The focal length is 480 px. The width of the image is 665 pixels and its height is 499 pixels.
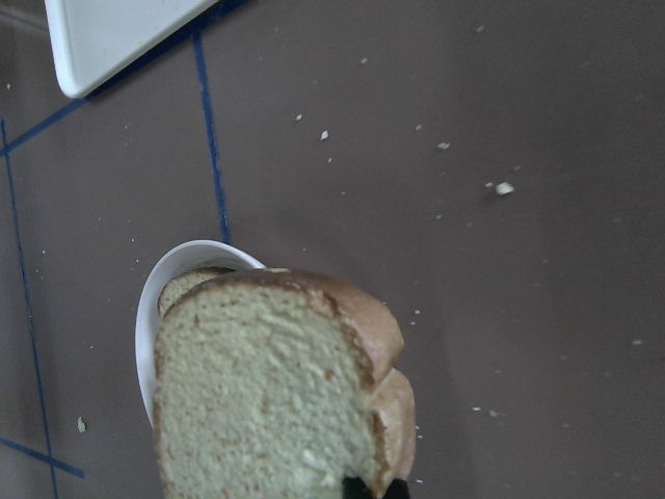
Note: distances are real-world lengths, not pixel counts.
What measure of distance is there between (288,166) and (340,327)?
19.5 centimetres

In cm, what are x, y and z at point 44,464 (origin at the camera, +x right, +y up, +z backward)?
(-37.5, -28.0, -61.8)

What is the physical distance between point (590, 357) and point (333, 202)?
0.523 ft

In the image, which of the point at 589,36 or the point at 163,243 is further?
the point at 163,243

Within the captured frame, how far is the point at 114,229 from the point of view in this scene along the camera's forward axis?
454 millimetres

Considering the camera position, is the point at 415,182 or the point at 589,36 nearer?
the point at 589,36

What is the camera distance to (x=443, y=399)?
260 mm

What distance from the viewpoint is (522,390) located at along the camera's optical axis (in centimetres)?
23.3

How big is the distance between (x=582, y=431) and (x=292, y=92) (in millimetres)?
245

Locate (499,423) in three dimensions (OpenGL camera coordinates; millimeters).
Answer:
(83, -88, -242)

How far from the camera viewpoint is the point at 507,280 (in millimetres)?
233

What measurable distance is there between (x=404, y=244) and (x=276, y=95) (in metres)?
0.133

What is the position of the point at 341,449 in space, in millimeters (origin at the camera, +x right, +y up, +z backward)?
(2, -57, -135)

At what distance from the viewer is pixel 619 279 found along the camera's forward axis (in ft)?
0.668

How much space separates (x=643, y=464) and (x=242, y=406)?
6.91 inches

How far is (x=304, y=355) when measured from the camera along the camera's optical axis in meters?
0.140

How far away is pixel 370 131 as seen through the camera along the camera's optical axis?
272 millimetres

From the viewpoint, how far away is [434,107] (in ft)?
0.812

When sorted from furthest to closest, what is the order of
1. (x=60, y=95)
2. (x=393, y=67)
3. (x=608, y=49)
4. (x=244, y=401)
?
1. (x=60, y=95)
2. (x=393, y=67)
3. (x=608, y=49)
4. (x=244, y=401)

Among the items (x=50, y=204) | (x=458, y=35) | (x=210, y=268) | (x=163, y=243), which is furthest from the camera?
(x=50, y=204)

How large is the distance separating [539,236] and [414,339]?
0.088 metres

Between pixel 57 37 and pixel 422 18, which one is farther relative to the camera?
pixel 57 37

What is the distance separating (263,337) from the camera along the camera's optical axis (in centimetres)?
14.4
